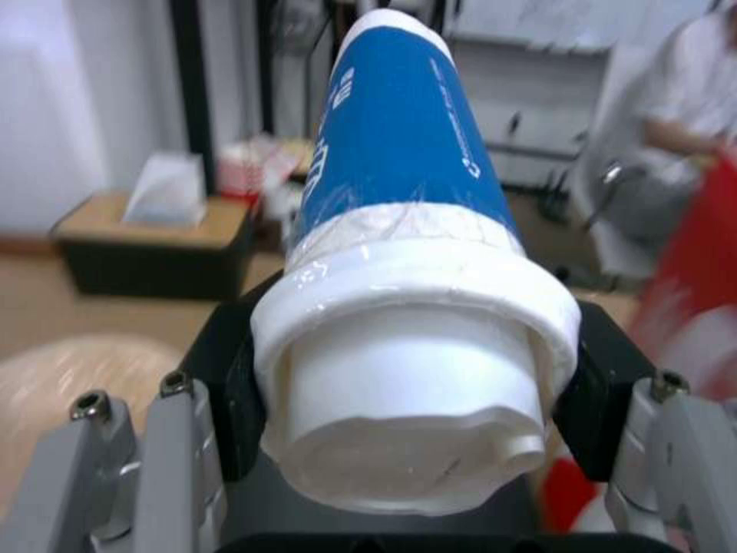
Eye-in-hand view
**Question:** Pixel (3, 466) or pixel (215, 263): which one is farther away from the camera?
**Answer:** pixel (215, 263)

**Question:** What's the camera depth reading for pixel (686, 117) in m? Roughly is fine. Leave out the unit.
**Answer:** 1.30

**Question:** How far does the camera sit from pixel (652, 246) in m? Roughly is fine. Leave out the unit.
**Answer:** 1.44

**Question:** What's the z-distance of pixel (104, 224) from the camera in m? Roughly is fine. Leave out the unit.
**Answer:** 0.49

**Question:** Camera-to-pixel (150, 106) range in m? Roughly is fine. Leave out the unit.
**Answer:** 0.63

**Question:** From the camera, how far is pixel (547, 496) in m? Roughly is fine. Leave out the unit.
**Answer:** 0.36

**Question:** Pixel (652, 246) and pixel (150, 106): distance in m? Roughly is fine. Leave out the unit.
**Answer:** 1.68

